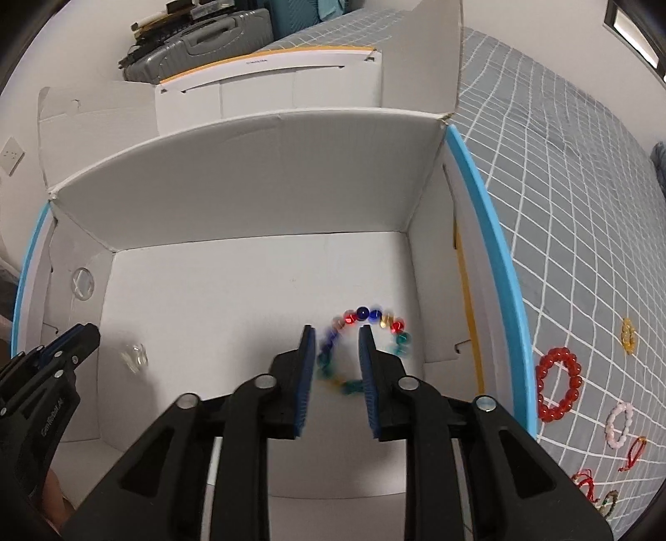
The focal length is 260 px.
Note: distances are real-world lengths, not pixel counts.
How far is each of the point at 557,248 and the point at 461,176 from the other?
9.27 inches

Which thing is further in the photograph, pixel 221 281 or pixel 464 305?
pixel 221 281

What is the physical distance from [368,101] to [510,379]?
13.74 inches

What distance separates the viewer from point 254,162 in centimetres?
14.2

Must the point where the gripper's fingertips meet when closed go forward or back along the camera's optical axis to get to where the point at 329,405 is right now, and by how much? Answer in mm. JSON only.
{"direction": "forward", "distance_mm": 38}

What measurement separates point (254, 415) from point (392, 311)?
0.491 ft

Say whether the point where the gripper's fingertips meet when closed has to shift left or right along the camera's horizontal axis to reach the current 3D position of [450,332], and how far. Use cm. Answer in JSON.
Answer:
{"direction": "right", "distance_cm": 6.1}

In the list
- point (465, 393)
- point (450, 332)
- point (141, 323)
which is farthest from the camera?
point (141, 323)

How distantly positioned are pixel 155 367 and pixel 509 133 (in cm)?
58.9

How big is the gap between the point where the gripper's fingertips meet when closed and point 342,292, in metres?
0.074

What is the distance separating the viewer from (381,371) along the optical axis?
82mm

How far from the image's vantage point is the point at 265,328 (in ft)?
0.620

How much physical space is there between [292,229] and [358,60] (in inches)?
10.37

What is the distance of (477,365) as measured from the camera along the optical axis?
0.324 feet

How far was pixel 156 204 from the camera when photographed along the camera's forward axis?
0.163m

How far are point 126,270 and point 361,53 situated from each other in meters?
0.399

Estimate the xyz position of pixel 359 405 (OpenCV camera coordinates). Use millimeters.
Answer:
(13, 96, 167)

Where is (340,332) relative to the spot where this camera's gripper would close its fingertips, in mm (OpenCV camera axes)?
(-2, 8, 58)

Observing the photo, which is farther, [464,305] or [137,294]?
[137,294]

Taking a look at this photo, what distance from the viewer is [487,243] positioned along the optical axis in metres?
0.092

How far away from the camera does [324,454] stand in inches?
6.00

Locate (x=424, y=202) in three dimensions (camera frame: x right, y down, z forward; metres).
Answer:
(0.059, -0.049, 0.168)

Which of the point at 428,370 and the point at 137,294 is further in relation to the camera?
the point at 137,294

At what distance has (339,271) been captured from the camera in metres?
0.207

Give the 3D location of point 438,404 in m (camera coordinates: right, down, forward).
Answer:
(0.028, 0.038, 0.063)

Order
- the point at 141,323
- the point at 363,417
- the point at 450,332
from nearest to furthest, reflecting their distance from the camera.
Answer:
1. the point at 450,332
2. the point at 363,417
3. the point at 141,323

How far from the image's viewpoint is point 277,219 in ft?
0.651
